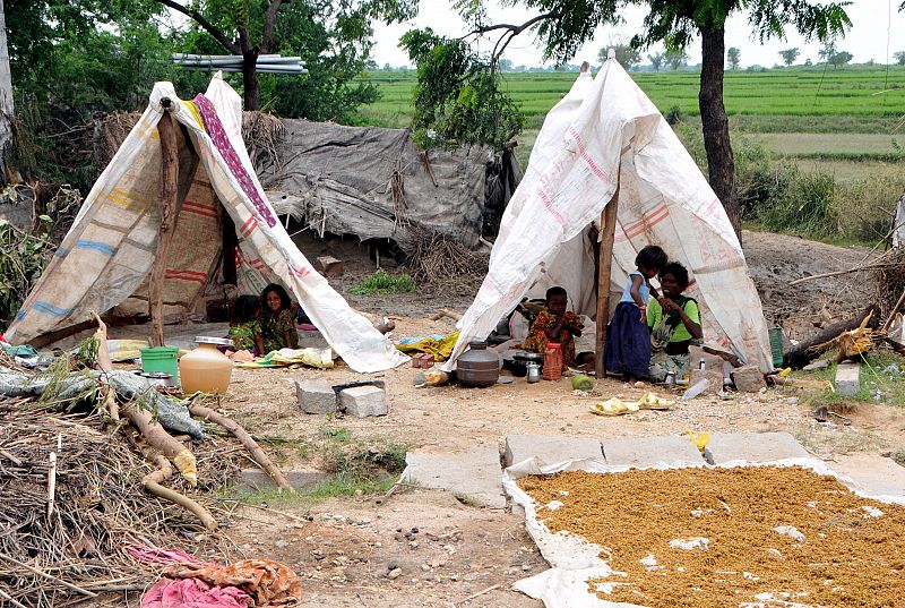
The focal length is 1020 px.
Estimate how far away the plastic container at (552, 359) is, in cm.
663.3
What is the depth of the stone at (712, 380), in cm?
610.9
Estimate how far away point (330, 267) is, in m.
11.18
